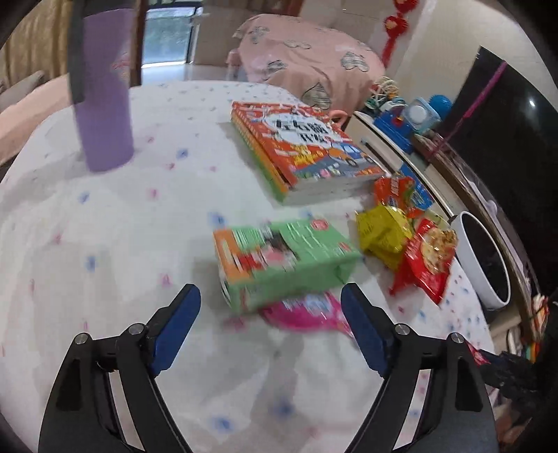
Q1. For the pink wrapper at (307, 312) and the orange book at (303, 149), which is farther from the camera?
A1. the orange book

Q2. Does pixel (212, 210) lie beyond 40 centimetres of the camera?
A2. no

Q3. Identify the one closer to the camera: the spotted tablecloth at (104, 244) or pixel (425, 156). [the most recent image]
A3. the spotted tablecloth at (104, 244)

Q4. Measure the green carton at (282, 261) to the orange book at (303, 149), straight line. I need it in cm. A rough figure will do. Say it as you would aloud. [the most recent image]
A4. fifteen centimetres

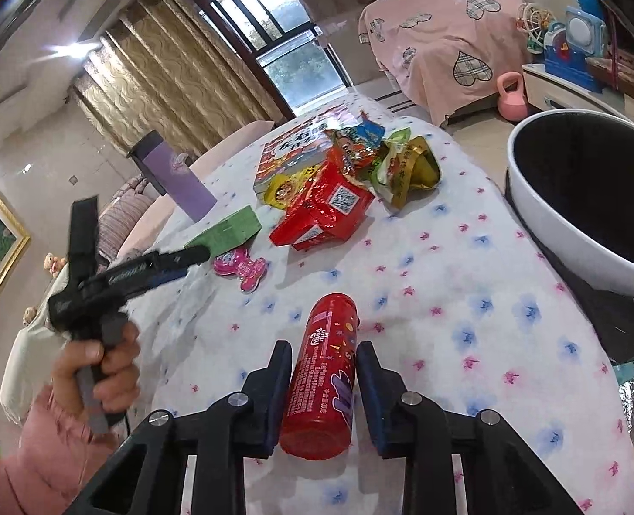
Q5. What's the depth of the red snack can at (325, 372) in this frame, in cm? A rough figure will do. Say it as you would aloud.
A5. nine centimetres

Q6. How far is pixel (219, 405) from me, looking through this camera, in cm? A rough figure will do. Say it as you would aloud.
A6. seven centimetres

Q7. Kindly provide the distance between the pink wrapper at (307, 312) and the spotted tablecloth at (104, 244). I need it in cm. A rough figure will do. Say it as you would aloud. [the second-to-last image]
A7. sixteen centimetres

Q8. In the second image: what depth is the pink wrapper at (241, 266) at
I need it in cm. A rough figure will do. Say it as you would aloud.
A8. twenty-seven centimetres

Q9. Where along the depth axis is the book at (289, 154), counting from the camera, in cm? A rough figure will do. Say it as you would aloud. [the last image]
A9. thirty-five centimetres

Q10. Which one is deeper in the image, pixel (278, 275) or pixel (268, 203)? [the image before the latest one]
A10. pixel (268, 203)

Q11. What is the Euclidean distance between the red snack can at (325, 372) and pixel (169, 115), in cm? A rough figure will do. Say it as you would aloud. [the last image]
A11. two hundred sixty-three centimetres

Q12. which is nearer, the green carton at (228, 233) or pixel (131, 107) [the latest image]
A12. the green carton at (228, 233)

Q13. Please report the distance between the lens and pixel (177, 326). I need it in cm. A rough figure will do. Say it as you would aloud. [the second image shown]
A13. twenty-seven centimetres

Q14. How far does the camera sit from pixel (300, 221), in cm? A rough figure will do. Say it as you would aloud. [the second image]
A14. twenty centimetres

